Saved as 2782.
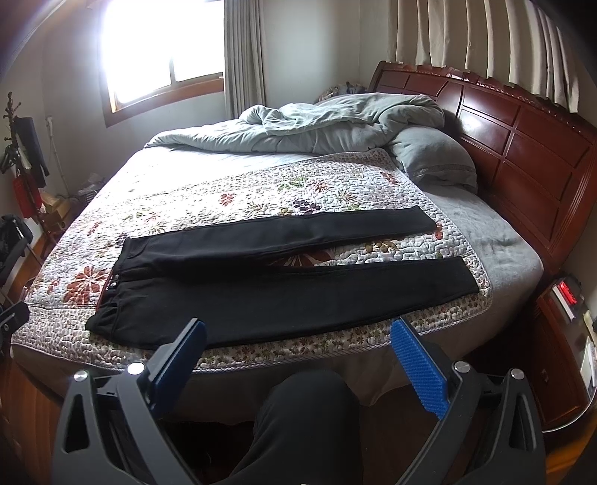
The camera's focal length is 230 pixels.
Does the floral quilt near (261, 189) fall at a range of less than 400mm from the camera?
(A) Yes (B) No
(B)
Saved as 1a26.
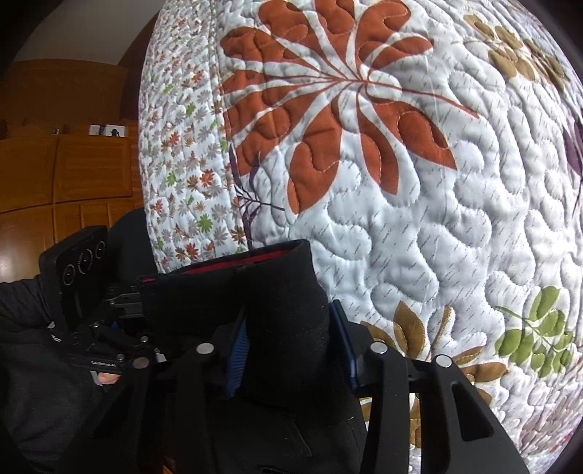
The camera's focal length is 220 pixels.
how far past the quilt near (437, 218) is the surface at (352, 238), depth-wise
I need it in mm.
22mm
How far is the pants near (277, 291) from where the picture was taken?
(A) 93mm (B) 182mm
(A)
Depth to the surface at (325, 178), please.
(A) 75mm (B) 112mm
(B)
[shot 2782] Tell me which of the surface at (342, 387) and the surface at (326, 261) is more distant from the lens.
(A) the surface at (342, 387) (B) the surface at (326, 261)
(B)
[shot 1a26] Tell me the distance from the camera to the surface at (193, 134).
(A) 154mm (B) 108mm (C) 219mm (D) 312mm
(A)
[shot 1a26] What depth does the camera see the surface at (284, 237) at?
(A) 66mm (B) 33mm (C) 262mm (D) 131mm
(D)
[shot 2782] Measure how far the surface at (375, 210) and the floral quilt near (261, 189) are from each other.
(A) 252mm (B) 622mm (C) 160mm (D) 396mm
(D)
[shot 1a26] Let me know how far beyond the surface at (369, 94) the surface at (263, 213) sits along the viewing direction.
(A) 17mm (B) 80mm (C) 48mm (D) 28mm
(C)
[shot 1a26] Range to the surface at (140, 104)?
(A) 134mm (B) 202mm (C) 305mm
(B)
